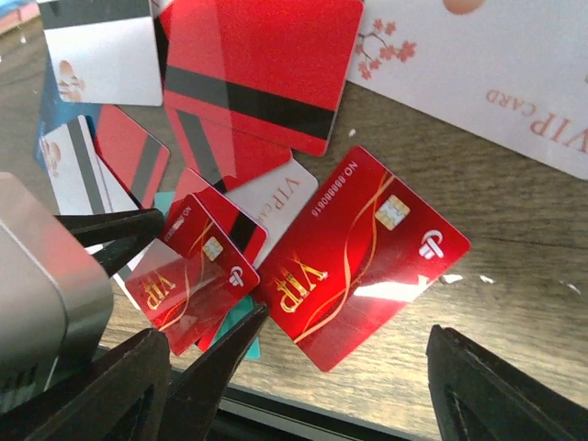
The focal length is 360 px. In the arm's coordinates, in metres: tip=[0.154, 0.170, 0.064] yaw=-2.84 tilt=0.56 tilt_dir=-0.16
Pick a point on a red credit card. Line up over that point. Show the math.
Red credit card: at (366, 245)
Where the gripper would land: (364, 285)
Gap right in the picture ≈ 0.000 m
Gap up in the picture ≈ 0.016 m
Picture right, in the arm's axes = (cos(yaw), sin(yaw)) = (cos(-2.84), sin(-2.84)) = (-0.955, -0.297)
Picture up, in the arm's axes = (-sin(yaw), cos(yaw)) = (0.297, -0.955)
Move = gap right × picture right + gap up × picture up = 0.000 × (-0.955, -0.297) + 0.016 × (0.297, -0.955) = (0.005, -0.015) m
Target = tip + move = (0.154, 0.170) + (0.005, -0.015) = (0.159, 0.155) m
Length of the move = √(0.005² + (-0.015)²) = 0.016 m
Already lined up (within 0.02 m)? 0.016 < 0.02, so yes
